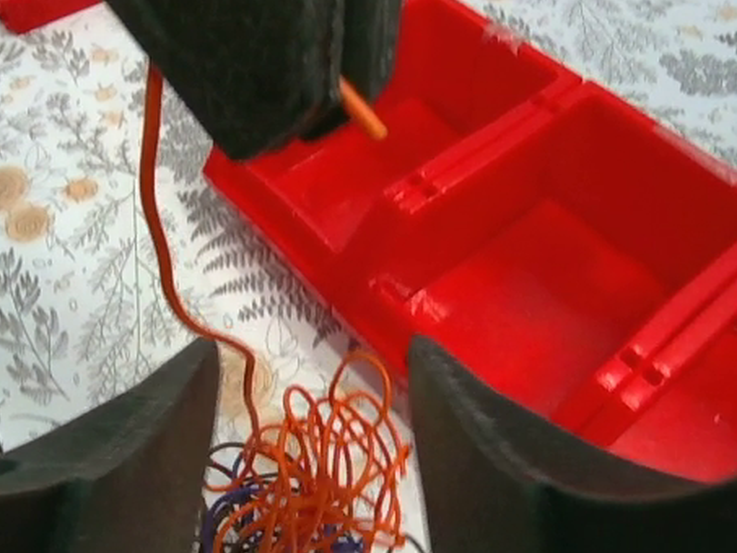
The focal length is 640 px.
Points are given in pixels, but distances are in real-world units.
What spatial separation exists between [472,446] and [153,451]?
0.044m

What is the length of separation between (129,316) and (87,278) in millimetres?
39

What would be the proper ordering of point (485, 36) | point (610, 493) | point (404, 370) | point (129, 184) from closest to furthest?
point (610, 493), point (404, 370), point (485, 36), point (129, 184)

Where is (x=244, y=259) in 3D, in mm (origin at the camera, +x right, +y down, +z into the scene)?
(-73, -10, 371)

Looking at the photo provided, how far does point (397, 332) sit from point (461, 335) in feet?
0.184

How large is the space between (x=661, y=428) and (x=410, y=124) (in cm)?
23.7

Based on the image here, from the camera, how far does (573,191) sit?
38.2cm

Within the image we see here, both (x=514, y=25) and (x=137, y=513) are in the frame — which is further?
(x=514, y=25)

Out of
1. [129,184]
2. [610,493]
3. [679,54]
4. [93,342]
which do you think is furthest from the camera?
[679,54]

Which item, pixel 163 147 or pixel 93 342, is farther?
pixel 163 147

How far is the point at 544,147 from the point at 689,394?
0.472 ft

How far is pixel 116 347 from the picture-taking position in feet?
1.100

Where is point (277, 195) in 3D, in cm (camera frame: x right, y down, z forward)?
(-4.9, -4.3, 34.0)

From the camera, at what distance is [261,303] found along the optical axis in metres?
0.354

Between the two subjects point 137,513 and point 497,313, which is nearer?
point 137,513

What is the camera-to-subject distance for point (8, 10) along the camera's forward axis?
0.471 meters

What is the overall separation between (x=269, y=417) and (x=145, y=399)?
224mm

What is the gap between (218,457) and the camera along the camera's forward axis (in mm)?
305

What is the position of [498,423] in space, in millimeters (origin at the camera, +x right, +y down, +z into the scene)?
(19, 21, 94)

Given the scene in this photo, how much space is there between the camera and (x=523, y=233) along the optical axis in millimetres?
385

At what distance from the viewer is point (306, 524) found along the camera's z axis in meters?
0.256

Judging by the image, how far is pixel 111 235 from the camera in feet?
1.237

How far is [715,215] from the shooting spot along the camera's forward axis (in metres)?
0.318
